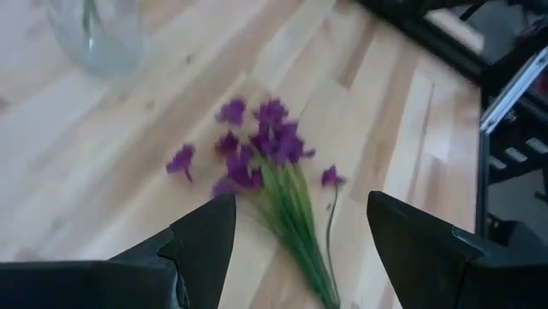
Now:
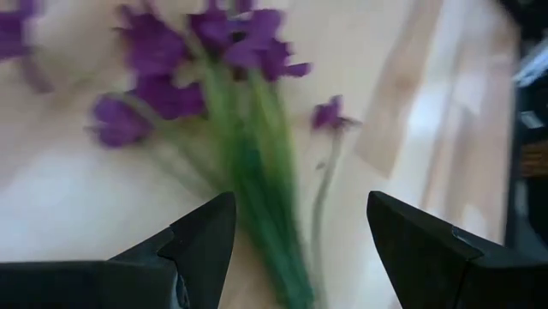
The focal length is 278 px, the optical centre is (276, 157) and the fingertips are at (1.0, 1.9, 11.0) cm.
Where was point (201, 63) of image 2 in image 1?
[258, 159]
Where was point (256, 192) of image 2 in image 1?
[292, 224]
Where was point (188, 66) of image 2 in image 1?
[252, 159]
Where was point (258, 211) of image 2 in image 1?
[294, 234]
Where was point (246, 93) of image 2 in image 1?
[282, 171]
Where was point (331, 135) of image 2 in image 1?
[334, 188]
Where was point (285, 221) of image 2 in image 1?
[310, 238]
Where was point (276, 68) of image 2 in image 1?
[296, 155]
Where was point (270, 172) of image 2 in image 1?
[299, 213]
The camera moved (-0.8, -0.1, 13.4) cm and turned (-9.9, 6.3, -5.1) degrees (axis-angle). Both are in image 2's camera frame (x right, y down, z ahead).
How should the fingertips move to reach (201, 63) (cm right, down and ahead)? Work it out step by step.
Same point in image 1: (258, 159)
Lens distortion: small
Corrected for the turn = (258, 159) rotated by (9.9, -6.3, 5.1) degrees = (229, 107)
Parallax in y = 107 − 63 = 44 px
Pixels from centre = 107 − 157 = -50 px
Depth = (focal length × move down − pixels from centre × move ahead) ÷ parallax = (278 × (-0.1) − (-50) × 13.4) ÷ 44 = (-27.8 − (-670)) ÷ 44 = 642.2 ÷ 44 = 14.6 cm
Right of the camera = (x − centre x) × depth ÷ focal length = (201 − 276) × 14.6 ÷ 278 = -3.9 cm
Down from the camera = (y − centre y) × depth ÷ focal length = (63 − 157) × 14.6 ÷ 278 = -4.9 cm
Offset = (right, down, depth) − fingertips = (-3.9, -4.9, 14.6) − (1.0, 1.9, 11.0) = (-4.9, -6.8, 3.6) cm
Between the fingers? no
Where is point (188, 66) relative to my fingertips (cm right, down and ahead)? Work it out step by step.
Same point in image 1: (252, 159)
Lens distortion: small
Corrected for the turn = (252, 159) rotated by (9.9, -6.3, 5.1) degrees = (222, 107)
Parallax in y = 107 − 66 = 41 px
Pixels from centre = 107 − 157 = -50 px
Depth = (focal length × move down − pixels from centre × move ahead) ÷ parallax = (278 × (-0.1) − (-50) × 13.4) ÷ 41 = (-27.8 − (-670)) ÷ 41 = 642.2 ÷ 41 = 15.7 cm
Right of the camera = (x − centre x) × depth ÷ focal length = (188 − 276) × 15.7 ÷ 278 = -5.0 cm
Down from the camera = (y − centre y) × depth ÷ focal length = (66 − 157) × 15.7 ÷ 278 = -5.1 cm
Offset = (right, down, depth) − fingertips = (-5.0, -5.1, 15.7) − (1.0, 1.9, 11.0) = (-6.0, -7.0, 4.7) cm
Between the fingers? no
